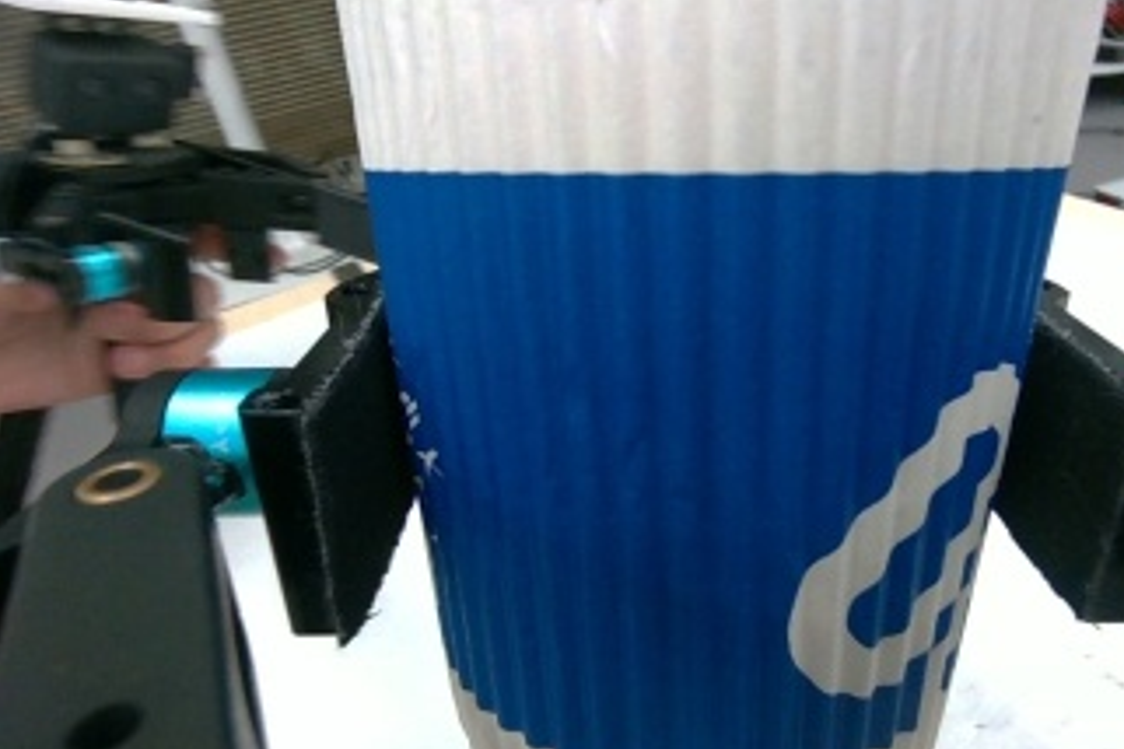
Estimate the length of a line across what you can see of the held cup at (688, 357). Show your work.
Actual size ≈ 6.3 cm
Endpoints: (397, 357), (1024, 357)
Apparent size = 1024 - 397 = 627 px
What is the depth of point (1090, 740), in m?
0.20
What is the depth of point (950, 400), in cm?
6.8
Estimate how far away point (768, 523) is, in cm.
6.6
